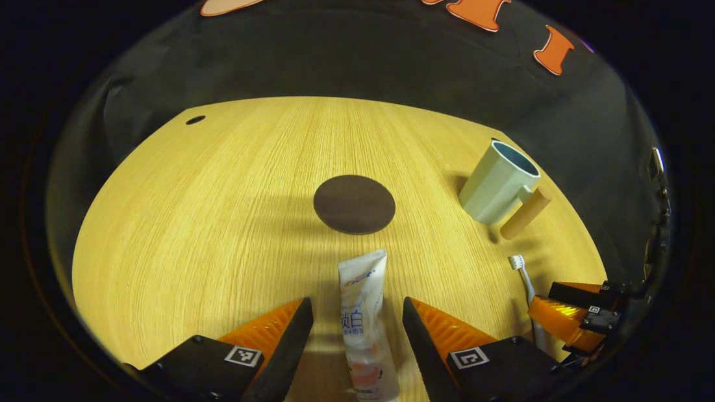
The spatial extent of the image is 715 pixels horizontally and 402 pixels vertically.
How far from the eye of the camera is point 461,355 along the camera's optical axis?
0.06m

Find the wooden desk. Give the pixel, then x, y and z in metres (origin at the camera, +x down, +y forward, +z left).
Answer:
(215, 198), at (-0.007, 0.192, 0.157)

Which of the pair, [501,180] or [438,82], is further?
[438,82]

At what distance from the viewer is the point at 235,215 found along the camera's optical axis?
182 millimetres

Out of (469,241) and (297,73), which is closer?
(469,241)

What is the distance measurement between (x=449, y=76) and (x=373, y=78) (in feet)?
0.65

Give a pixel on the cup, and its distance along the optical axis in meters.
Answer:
[495,181], 0.191 meters

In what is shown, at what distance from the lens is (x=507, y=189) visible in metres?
0.18

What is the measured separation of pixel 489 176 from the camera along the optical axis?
0.20m

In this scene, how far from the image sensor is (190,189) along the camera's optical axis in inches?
7.63

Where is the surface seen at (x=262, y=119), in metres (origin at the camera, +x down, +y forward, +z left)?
(-0.177, 0.336, 0.179)

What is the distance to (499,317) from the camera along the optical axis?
13.9cm

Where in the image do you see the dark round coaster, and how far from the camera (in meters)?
(354, 203), 0.215 meters

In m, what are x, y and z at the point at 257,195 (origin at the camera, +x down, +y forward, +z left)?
(-0.009, 0.205, 0.107)

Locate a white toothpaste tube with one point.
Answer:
(363, 331)

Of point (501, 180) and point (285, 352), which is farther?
point (501, 180)

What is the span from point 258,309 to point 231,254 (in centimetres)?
6.1

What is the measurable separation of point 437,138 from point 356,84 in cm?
25.0

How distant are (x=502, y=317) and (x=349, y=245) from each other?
0.593 ft

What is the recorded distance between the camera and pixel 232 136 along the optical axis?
28.6cm

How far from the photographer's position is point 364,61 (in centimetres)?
37.7
